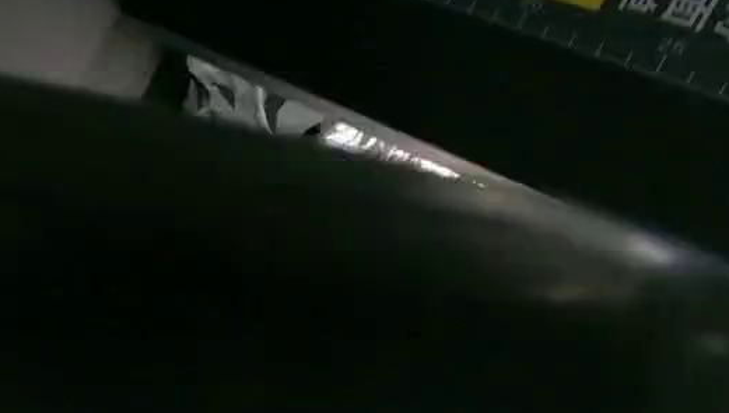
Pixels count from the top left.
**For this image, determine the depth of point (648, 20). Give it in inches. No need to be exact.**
About 8 inches.

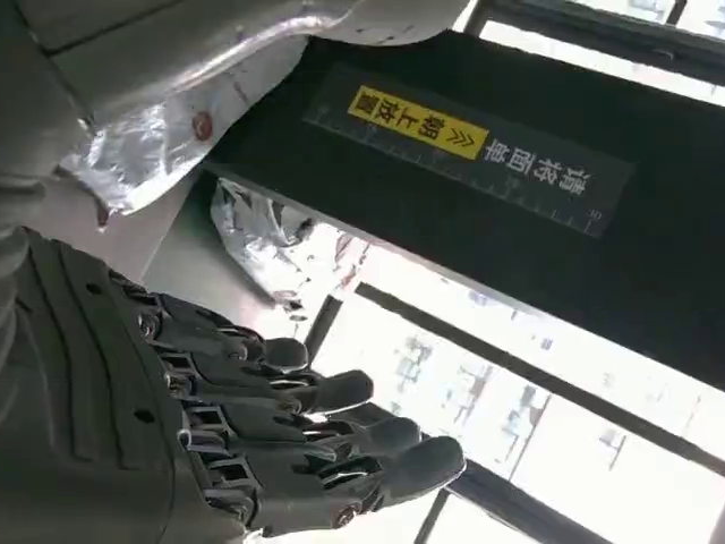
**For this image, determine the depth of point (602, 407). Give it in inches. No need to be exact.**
About 88 inches.

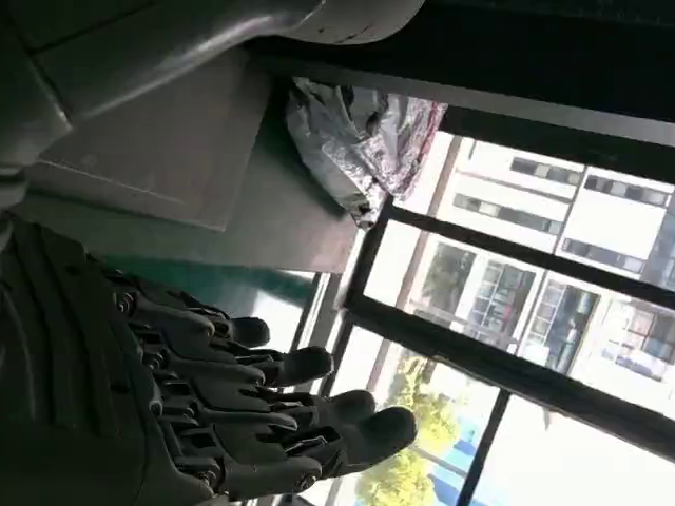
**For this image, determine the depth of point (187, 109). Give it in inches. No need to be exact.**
About 12 inches.

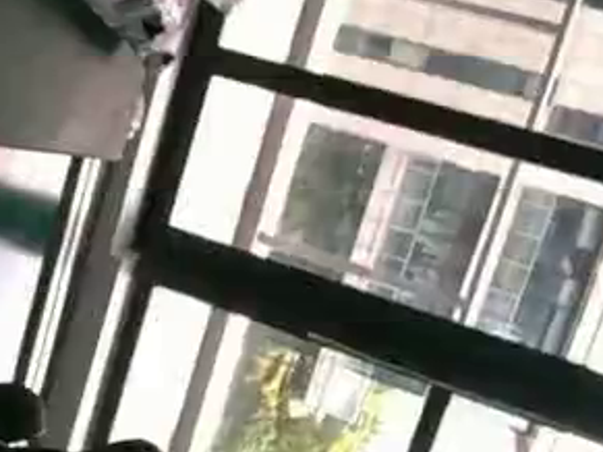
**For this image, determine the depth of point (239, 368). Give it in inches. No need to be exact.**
About 106 inches.

